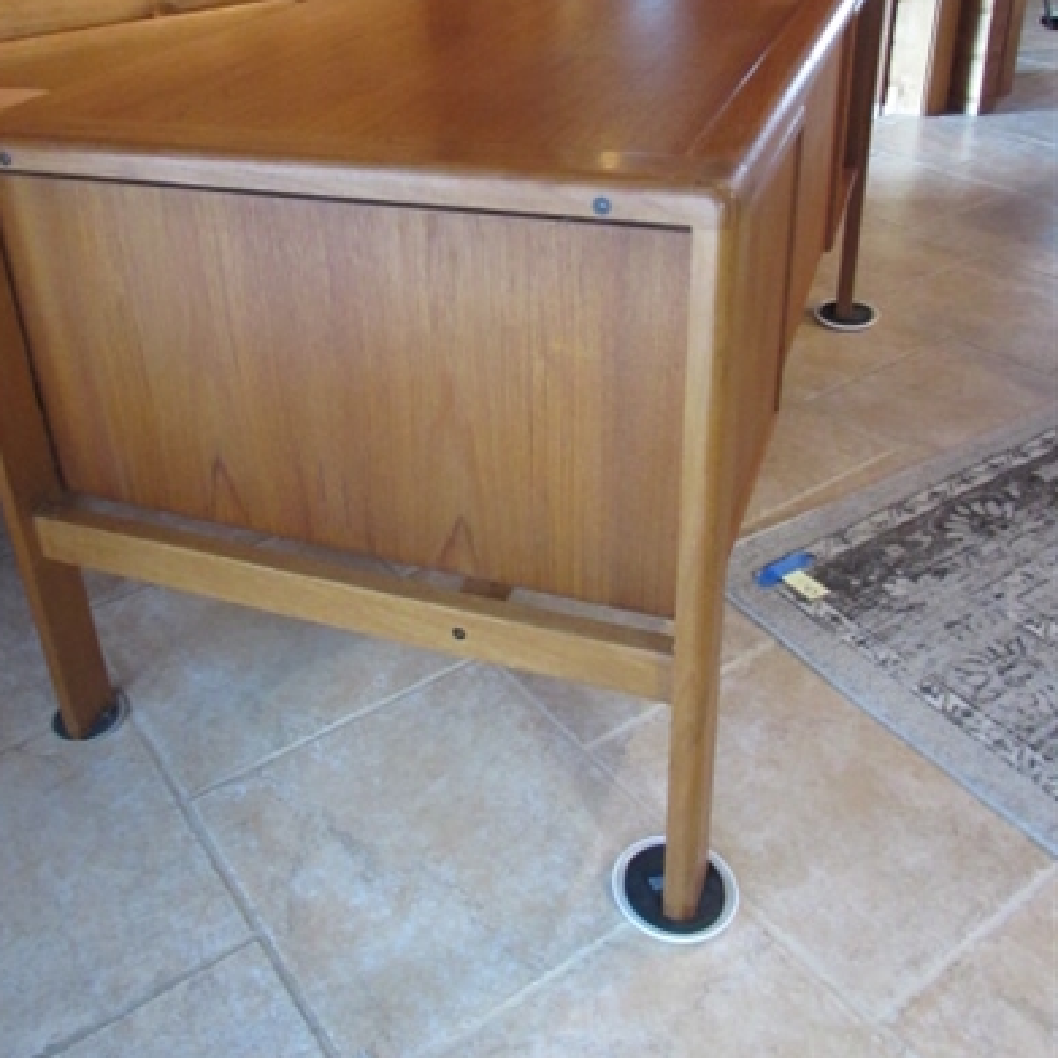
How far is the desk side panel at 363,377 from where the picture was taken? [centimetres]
155.1 cm.
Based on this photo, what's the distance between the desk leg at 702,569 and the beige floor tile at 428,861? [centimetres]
53.1 cm.
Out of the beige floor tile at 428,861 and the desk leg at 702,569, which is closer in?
The desk leg.
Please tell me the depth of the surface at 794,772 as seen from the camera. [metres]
1.844 m.
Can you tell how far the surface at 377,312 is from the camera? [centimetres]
151.0 cm.
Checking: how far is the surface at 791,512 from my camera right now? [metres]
2.331 m.
